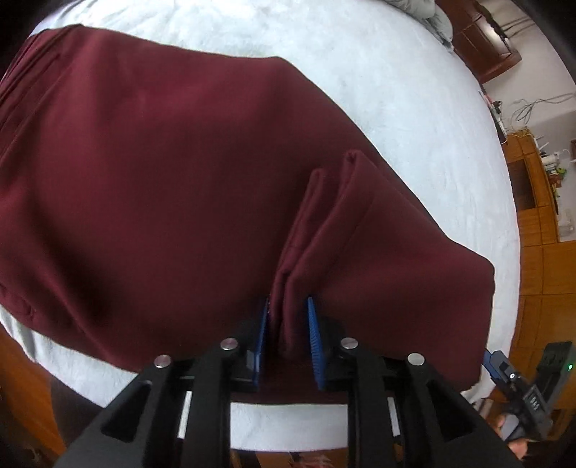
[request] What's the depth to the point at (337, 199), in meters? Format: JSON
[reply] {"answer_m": 0.113}
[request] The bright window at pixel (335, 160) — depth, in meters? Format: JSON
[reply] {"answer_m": null}
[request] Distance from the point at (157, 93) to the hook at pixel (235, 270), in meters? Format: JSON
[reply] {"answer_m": null}
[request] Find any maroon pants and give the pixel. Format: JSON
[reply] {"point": [162, 172]}
